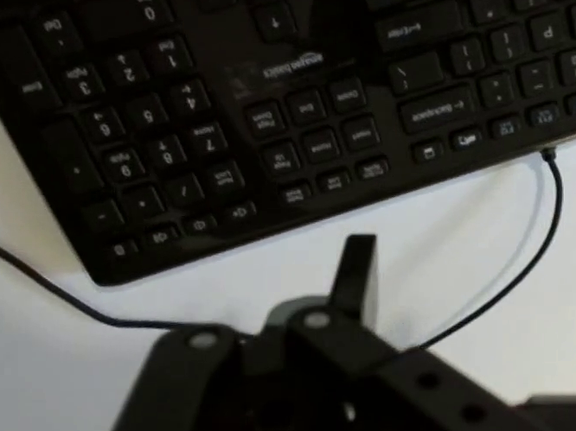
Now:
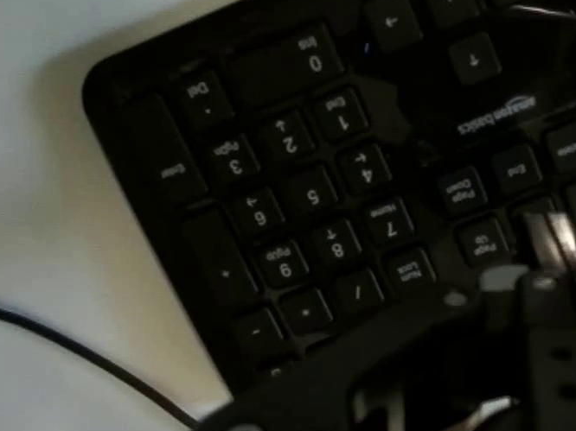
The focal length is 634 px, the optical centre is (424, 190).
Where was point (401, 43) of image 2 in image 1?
[218, 4]
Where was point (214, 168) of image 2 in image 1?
[67, 88]
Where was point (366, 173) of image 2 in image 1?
[190, 101]
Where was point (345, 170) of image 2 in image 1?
[174, 98]
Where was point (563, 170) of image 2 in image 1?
[341, 111]
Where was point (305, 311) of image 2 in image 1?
[142, 203]
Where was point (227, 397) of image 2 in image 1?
[83, 271]
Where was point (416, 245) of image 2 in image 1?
[229, 158]
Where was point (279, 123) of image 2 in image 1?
[121, 57]
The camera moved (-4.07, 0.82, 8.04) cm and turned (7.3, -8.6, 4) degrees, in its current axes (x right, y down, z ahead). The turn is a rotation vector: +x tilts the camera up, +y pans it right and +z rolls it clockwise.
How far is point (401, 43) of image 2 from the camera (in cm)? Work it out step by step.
In image 1: (218, 4)
Lens distortion: small
Without the rotation = (218, 4) rotated by (-7.3, 8.6, -4) degrees = (314, 105)
Parallax in x = 314 - 401 = -87 px
Pixels from centre = 314 - 424 = -110 px
Depth = (focal length × move right - pixels from centre × move ahead) / parallax = (634 × (-4.07) - (-110) × 8.04) / (-87) = (-2580.38 - (-884.4)) / (-87) = -1695.98 / (-87) = 19.5 cm
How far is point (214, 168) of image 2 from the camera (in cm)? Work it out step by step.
In image 1: (67, 88)
Lens distortion: small
Without the rotation = (67, 88) rotated by (-7.3, 8.6, -4) degrees = (183, 194)
Parallax in x = 183 - 214 = -31 px
Pixels from centre = 183 - 424 = -241 px
Depth = (focal length × move right - pixels from centre × move ahead) / parallax = (634 × (-4.07) - (-241) × 8.04) / (-31) = (-2580.38 - (-1937.64)) / (-31) = -642.74 / (-31) = 20.7 cm
